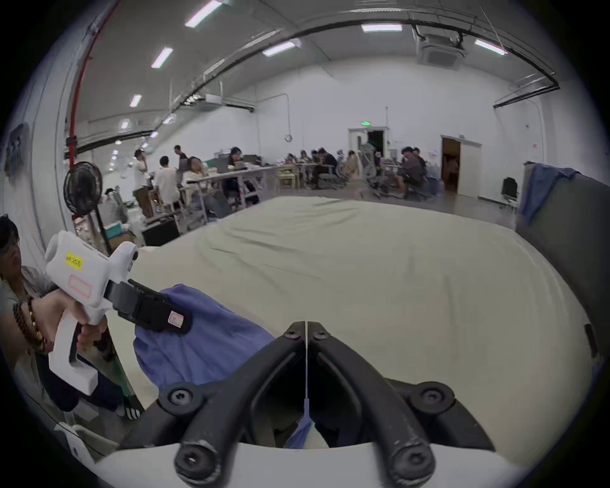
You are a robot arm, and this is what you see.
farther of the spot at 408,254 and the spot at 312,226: spot at 312,226
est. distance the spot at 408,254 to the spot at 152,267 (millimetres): 958
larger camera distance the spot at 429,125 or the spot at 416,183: spot at 429,125
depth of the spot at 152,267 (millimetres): 547
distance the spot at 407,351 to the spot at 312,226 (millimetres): 644
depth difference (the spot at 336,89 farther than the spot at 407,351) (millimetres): 5071
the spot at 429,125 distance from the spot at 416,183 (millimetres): 3480
